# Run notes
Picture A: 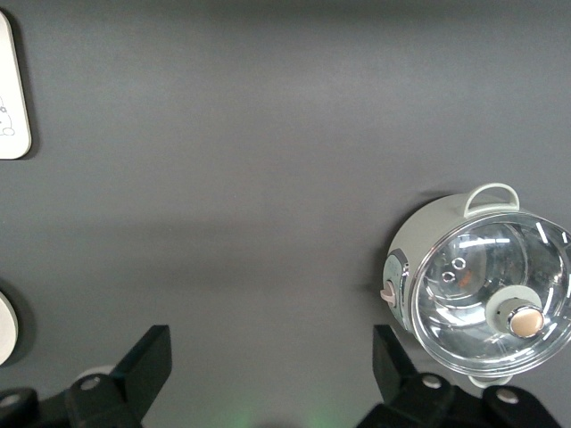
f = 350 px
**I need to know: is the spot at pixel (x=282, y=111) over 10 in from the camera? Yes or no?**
Yes

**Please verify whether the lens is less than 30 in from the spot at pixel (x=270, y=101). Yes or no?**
Yes

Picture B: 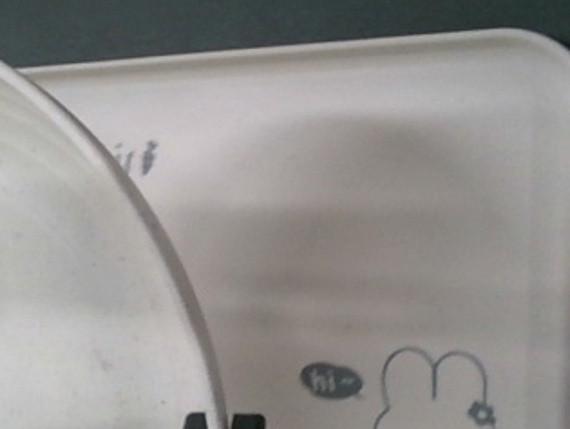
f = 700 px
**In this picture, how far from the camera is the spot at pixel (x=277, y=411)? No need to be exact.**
That's 12 in.

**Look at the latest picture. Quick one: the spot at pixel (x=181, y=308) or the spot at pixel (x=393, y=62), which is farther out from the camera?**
the spot at pixel (x=393, y=62)

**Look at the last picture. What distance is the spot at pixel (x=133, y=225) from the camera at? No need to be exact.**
Around 6 in.

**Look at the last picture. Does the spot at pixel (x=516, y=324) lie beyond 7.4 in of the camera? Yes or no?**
Yes

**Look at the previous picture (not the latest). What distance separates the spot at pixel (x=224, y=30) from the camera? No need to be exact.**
Estimated at 20 in.

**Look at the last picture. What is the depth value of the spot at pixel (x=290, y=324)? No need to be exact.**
Around 12 in.

